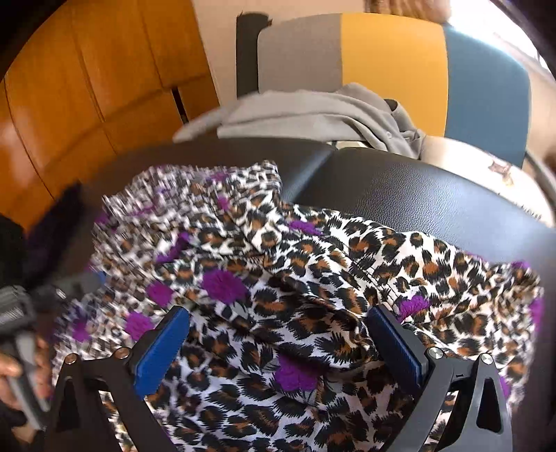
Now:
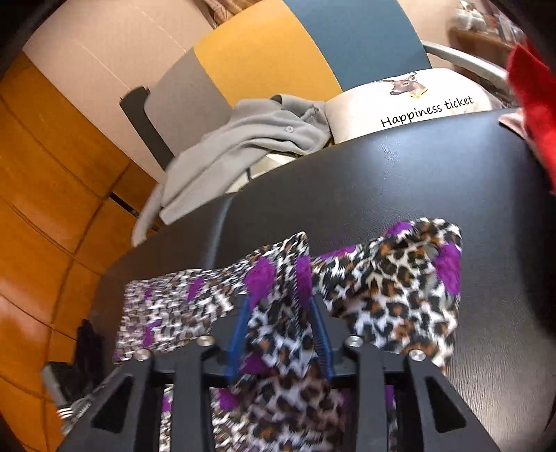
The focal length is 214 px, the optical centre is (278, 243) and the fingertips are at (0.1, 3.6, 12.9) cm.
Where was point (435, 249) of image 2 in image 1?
[530, 298]
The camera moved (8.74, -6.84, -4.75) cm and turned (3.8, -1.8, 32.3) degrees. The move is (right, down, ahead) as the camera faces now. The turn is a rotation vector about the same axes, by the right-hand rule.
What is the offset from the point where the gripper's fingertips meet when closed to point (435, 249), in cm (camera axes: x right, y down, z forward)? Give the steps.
Same point in image 1: (530, 298)
Lens distortion: too large to triangulate
Depth by eye: about 11.0 cm
Right of the camera: about 10.1 cm
Down from the camera: about 0.4 cm
From the fingertips = (right, down, depth) - fingertips = (10.1, 0.4, 11.0) - (0.1, 3.6, 12.9) = (10.0, -3.2, -1.9) cm
Is that point where the fingertips would close? no
